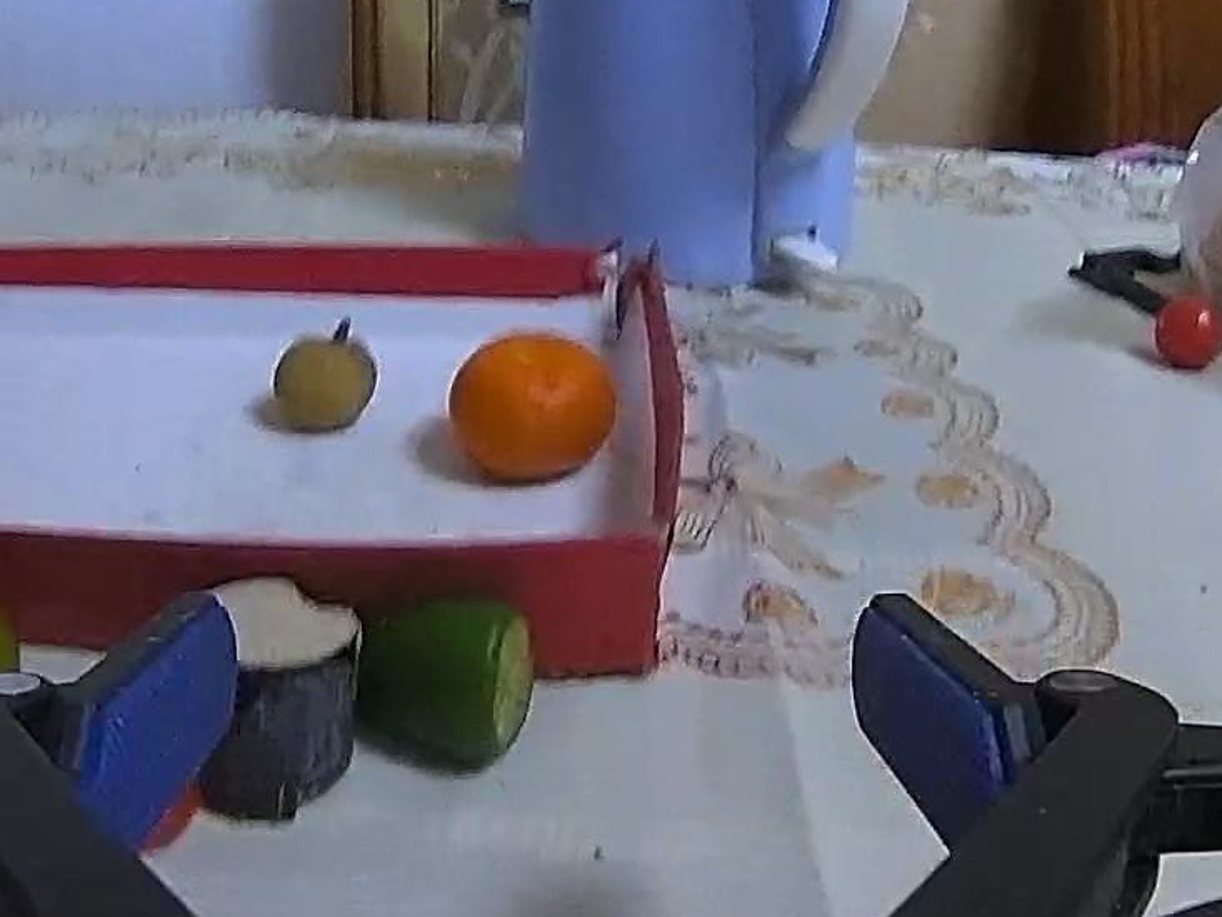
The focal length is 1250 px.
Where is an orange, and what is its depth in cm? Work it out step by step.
Pixel: (527, 399)
Endpoints: (449, 406), (616, 406)
Apparent size = 616 - 449 = 167 px
Real size ~ 4.5 cm
Distance = focal length * real size / apparent size = 1250 * 4.5 / 167 = 33.7 cm
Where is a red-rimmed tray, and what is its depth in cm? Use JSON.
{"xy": [110, 474], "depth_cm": 34.0}
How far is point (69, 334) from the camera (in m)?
0.430
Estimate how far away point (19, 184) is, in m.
0.648
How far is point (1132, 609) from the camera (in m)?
0.279
